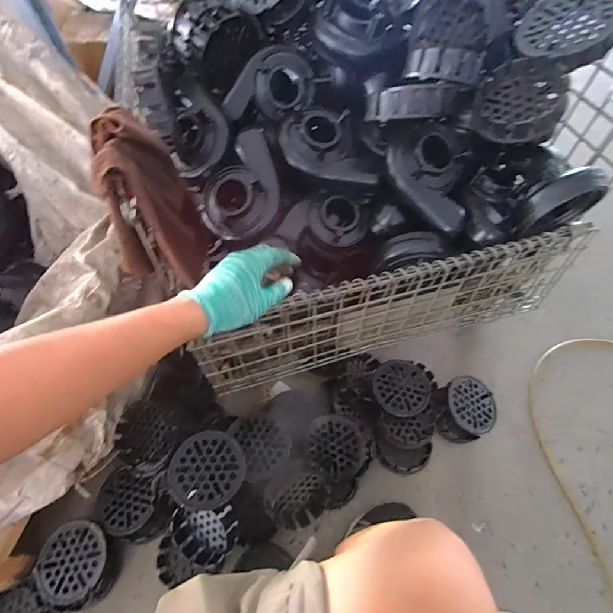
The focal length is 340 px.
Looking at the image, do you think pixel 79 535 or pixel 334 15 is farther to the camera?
pixel 79 535

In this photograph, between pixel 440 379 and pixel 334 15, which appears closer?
pixel 334 15

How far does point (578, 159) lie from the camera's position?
64.4 centimetres

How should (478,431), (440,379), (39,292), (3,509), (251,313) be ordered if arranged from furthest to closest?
(440,379)
(478,431)
(39,292)
(3,509)
(251,313)

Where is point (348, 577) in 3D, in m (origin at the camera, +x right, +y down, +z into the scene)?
(0.040, 0.254, 0.322)

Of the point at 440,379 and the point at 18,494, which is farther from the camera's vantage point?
the point at 440,379

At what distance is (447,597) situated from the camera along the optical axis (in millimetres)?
278

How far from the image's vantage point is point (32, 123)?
693 mm

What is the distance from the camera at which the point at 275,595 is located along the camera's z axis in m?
0.335

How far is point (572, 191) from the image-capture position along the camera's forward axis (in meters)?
0.542

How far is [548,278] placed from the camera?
0.744m

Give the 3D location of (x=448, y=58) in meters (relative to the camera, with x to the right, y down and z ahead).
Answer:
(0.221, -0.386, 0.535)

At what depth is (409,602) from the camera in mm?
288

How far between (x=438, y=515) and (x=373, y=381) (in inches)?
12.11

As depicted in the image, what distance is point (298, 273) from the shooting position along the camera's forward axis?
67.2 cm

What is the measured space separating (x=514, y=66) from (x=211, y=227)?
1.893 feet

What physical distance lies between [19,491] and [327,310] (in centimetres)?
60.0

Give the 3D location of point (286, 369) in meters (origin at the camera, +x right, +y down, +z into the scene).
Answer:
(-0.044, 0.135, 0.743)

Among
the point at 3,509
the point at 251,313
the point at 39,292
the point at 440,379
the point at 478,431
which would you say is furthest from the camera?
the point at 440,379

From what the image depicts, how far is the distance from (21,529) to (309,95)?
39.83 inches

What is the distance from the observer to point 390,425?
806 mm

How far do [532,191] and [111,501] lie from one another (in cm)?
100.1

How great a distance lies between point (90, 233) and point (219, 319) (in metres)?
0.422
